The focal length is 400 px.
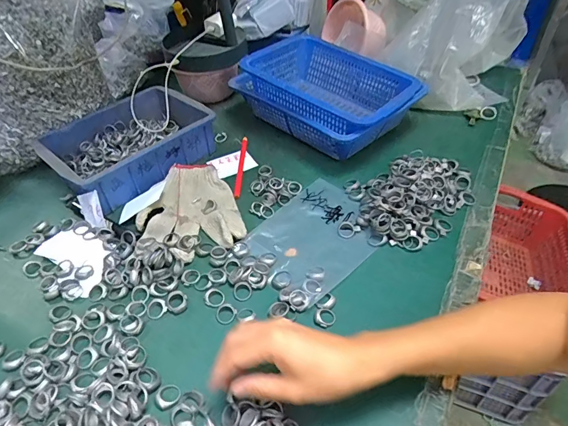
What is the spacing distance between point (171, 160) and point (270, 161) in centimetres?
16.1

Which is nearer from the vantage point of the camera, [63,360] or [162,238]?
[63,360]

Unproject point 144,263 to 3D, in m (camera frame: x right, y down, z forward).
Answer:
(-0.175, 0.063, 0.500)

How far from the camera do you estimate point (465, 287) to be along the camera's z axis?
46.7cm

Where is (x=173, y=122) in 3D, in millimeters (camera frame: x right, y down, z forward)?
(-208, -170, 751)

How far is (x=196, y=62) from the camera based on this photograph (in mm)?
768

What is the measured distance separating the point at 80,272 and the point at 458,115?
676 millimetres

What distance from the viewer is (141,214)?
560 millimetres

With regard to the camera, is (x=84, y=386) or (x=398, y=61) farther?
(x=398, y=61)

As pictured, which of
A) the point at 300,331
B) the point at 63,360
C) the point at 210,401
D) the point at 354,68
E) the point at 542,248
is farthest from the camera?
the point at 542,248

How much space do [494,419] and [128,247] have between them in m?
1.021

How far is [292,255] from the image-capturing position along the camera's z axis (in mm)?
516

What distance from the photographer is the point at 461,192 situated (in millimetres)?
581

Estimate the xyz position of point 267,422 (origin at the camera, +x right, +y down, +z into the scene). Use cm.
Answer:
(-1.5, 18.5, 35.3)

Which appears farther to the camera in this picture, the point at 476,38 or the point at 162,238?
the point at 476,38

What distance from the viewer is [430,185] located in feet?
1.851

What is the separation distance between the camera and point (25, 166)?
0.696 metres

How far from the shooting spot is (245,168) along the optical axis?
671 millimetres

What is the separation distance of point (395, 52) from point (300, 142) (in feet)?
1.111

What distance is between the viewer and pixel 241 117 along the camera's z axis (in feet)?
2.561

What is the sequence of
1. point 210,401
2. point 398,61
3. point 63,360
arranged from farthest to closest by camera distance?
point 398,61, point 63,360, point 210,401

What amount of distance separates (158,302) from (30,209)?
307 millimetres

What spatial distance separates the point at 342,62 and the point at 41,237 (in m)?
0.583
